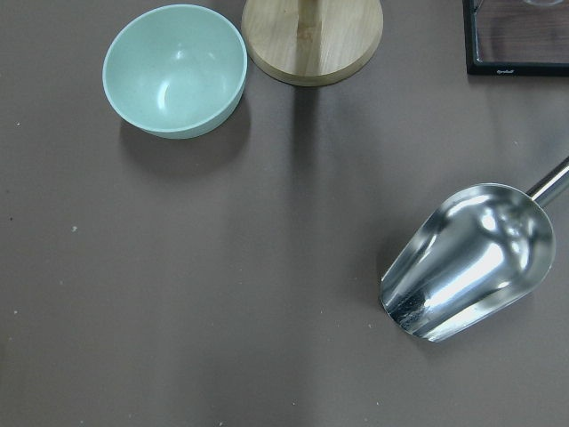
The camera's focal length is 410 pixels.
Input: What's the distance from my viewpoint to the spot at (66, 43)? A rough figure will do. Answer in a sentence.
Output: The range from the camera to the spot at (66, 43) is 46 cm.
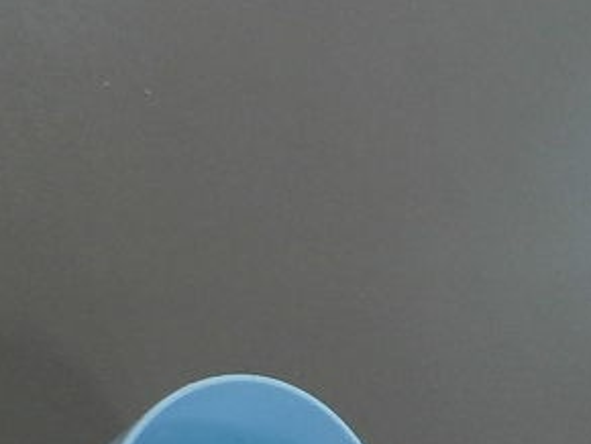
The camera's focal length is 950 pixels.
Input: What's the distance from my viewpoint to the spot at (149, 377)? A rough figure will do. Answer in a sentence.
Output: The range from the camera to the spot at (149, 377) is 30 cm.
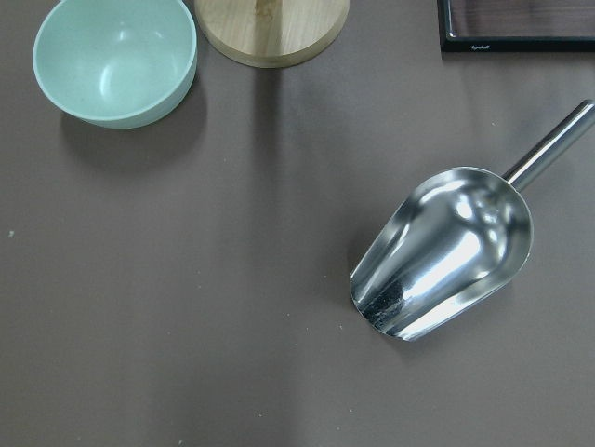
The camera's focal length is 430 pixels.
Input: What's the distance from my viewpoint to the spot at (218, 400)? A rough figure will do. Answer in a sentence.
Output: The range from the camera to the spot at (218, 400) is 34 cm.
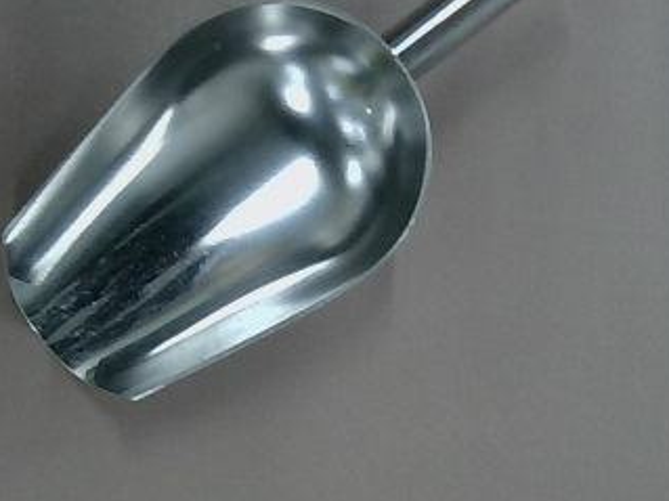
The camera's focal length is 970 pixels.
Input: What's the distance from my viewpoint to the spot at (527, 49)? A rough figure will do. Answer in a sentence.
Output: The range from the camera to the spot at (527, 49) is 37 cm.
